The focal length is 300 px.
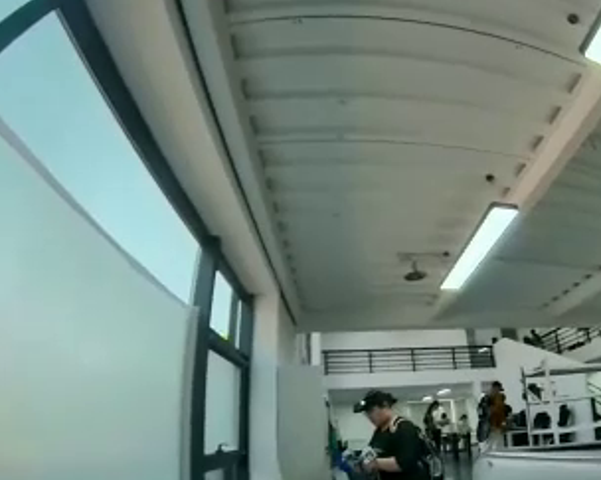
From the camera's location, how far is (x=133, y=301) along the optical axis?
1.329m

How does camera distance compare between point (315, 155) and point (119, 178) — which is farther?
point (315, 155)

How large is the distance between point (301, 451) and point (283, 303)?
1.614 metres

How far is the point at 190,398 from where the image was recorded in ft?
5.083

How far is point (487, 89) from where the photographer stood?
4.818 feet

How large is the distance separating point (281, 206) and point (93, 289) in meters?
1.519

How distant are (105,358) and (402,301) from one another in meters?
3.355

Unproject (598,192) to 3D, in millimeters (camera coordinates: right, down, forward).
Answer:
(2227, -591, 1773)

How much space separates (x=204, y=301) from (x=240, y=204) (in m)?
0.649

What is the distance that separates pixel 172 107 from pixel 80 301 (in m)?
0.931

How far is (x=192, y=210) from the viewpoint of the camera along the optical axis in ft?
6.519

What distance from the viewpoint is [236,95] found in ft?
5.211

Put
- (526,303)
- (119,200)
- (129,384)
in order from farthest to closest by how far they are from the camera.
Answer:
1. (526,303)
2. (119,200)
3. (129,384)

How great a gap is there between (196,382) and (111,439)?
70.5 cm

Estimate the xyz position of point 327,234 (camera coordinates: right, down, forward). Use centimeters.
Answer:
(22.5, -5.6, 264.7)

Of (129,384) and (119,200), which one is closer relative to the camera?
(129,384)

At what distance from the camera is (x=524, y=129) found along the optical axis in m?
1.584

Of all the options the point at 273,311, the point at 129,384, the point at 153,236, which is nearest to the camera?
the point at 129,384

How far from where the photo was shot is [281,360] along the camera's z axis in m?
2.784

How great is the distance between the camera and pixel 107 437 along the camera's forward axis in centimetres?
93.1

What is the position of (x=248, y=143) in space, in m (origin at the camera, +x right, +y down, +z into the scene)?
(-0.295, -0.551, 1.793)

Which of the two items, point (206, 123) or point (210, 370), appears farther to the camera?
point (210, 370)

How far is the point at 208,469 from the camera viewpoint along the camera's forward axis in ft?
4.920
